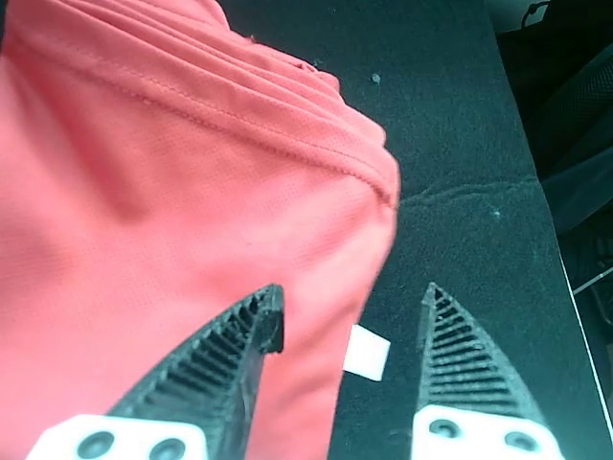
Checking: how far is point (400, 77) from my camera right now? Roughly is fine.
Answer: 13 inches from the camera.
I want to know how far point (465, 115) is from the camera. Roughly is fine.
Answer: 14 inches from the camera.
How far back from the lens is point (371, 89)? Roughly is fine.
Answer: It's about 13 inches away.
How far is point (377, 334) from me, looking through this camera? Roughly is fine.
Answer: Roughly 11 inches from the viewpoint.
What is the direct line distance between point (465, 115) and point (377, 334)? Roughly is fine.
Answer: Looks like 8 inches.
How far back from the lens is point (397, 412)? Roughly is fine.
Answer: It's roughly 11 inches from the lens.
